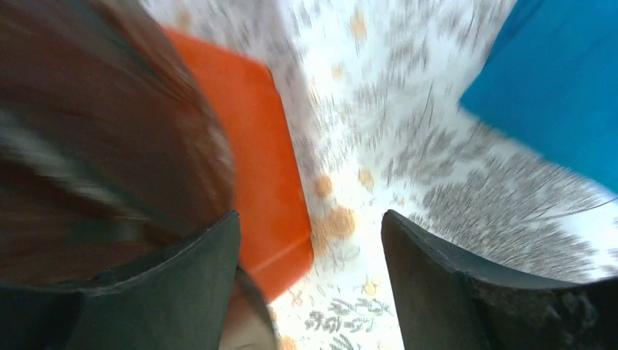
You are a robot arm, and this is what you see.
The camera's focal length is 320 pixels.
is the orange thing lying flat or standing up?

lying flat

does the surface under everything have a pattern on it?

yes, it has a small floral-looking print.

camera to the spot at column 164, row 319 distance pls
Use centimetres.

7.4

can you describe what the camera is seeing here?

the gripper's two dark fingers reach in from the bottom over a pale patterned surface. a flat orange item lies left of centre, partly hidden by a blurry, shiny dark brown thing close to the camera. there's also something blue at the upper right.

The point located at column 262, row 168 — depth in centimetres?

26.8

